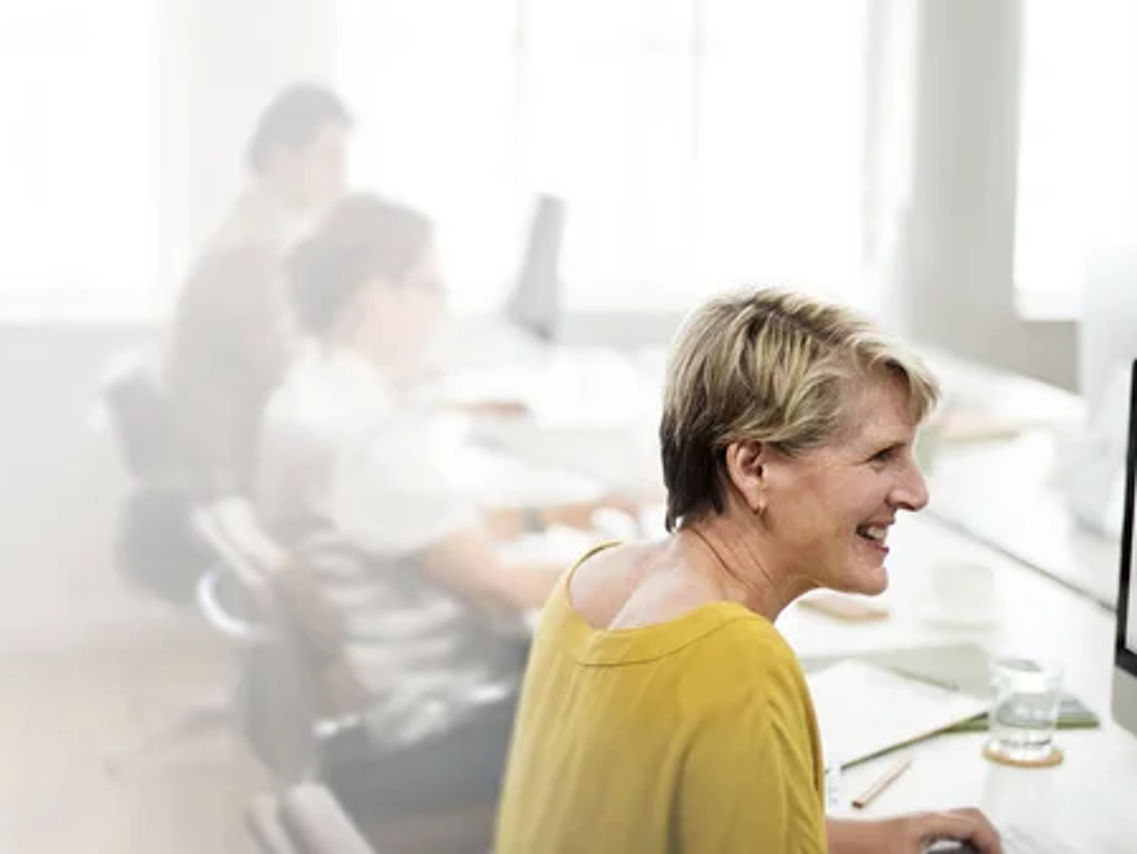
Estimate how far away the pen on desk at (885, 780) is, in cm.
200.9
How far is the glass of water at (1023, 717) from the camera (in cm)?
212.9
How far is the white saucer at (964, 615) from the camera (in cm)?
269.1
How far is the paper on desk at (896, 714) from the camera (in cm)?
225.4
